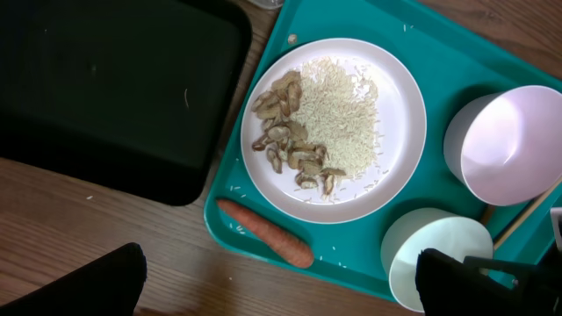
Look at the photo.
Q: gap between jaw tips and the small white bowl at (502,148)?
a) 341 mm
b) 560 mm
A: a) 341 mm
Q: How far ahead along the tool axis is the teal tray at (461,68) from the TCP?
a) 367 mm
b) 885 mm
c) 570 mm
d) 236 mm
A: d) 236 mm
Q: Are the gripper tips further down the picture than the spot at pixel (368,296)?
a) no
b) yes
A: a) no
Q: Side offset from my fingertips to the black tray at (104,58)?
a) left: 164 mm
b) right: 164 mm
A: a) left: 164 mm
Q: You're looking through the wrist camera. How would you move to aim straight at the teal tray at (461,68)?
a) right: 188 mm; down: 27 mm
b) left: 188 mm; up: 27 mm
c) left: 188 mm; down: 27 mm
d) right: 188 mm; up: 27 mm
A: d) right: 188 mm; up: 27 mm
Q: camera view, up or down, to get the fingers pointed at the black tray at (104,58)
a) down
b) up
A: b) up
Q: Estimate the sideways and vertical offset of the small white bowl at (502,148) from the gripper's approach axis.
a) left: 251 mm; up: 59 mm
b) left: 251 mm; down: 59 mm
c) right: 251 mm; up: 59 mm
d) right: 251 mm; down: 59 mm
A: d) right: 251 mm; down: 59 mm
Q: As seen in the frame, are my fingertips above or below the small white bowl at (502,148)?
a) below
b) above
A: a) below
